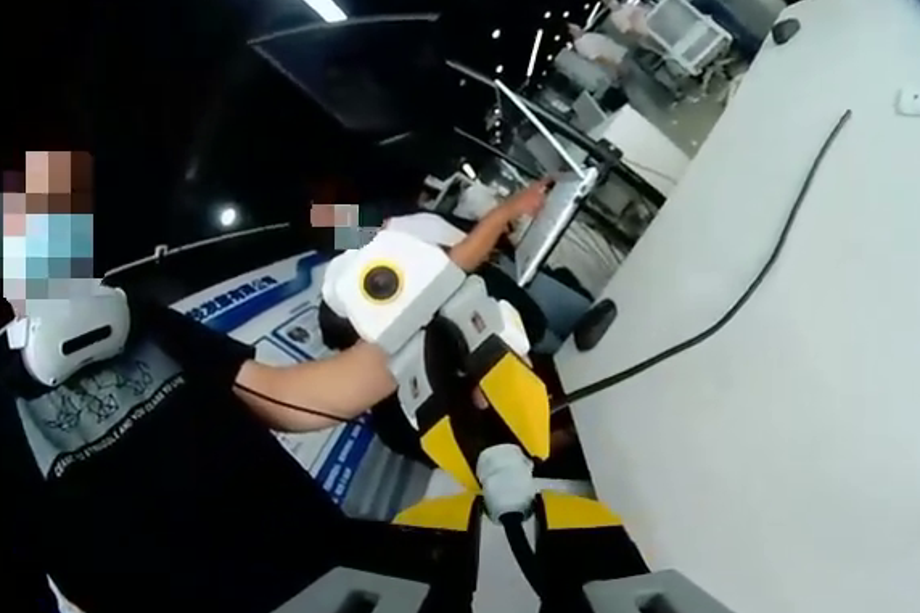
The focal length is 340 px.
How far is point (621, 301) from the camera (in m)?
0.539
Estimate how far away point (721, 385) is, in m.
0.264
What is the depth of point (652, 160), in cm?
166.1
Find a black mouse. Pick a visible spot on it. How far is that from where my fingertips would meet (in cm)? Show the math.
Where the fingertips would meet: at (505, 485), depth ≈ 12.5 cm
Black mouse: at (595, 322), depth ≈ 52.9 cm
Ahead = object depth - fingertip depth = 52.9 - 12.5 = 40.4 cm
Right of the fingertips ≈ 15.7 cm
Down from the fingertips ≈ -7.3 cm
Distance = sqrt(ahead^2 + right^2 + down^2) = sqrt(40.4^2 + 15.7^2 + (-7.3)^2) = 44.0 cm
